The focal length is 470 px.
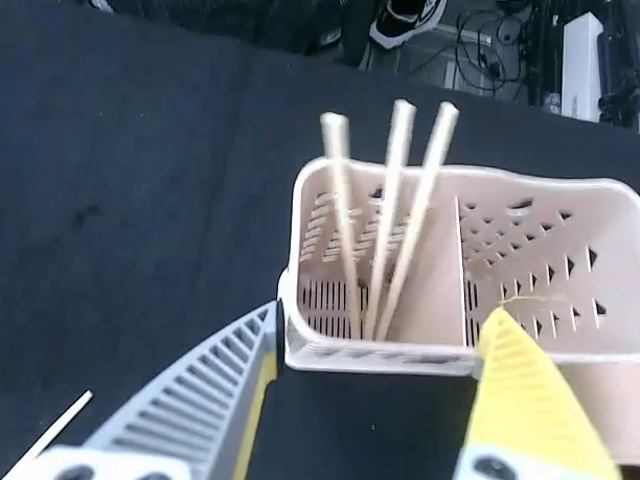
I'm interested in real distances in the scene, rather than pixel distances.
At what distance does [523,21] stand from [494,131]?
1004 millimetres

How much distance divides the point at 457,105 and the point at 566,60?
32.33 inches

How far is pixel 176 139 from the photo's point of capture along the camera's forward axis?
0.345 metres

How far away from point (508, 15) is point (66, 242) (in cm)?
123.2

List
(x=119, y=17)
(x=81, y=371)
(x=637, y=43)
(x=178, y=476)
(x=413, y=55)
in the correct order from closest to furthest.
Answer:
(x=178, y=476), (x=81, y=371), (x=119, y=17), (x=637, y=43), (x=413, y=55)

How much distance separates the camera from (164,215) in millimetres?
329

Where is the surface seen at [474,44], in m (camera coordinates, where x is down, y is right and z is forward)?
(-0.474, 0.373, 1.167)

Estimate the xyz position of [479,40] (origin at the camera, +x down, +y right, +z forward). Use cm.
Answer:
(-48.6, 38.8, 117.2)

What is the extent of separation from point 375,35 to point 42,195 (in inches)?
36.76

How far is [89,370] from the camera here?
11.68 inches

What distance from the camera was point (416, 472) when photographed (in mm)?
308

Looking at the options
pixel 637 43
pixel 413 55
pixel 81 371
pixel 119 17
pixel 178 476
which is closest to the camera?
pixel 178 476

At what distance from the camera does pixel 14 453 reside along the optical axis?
0.915ft

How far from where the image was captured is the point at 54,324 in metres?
0.301

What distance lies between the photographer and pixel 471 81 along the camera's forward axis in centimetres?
113.8

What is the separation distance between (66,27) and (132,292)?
0.211 m

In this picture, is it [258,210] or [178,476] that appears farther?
[258,210]

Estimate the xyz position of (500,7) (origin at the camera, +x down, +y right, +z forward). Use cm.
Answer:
(-58.1, 45.1, 120.5)

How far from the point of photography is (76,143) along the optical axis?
333mm

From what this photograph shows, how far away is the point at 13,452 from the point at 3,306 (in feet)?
0.290

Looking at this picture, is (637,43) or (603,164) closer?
(603,164)

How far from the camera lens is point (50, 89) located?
0.341 m

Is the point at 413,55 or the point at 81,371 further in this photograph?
the point at 413,55
